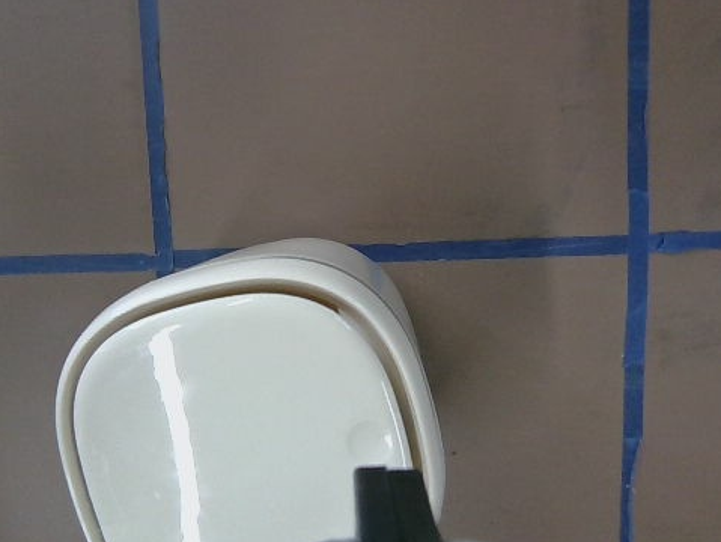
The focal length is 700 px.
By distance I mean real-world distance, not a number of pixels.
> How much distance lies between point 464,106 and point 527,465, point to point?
About 19.1 cm.
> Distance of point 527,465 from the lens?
About 37.3 cm.
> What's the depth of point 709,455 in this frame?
About 36.7 cm.
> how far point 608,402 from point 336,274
About 20.1 cm.
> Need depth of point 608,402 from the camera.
About 36.5 cm.
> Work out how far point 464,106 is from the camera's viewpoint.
About 34.5 cm.
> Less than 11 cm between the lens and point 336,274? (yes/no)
No.
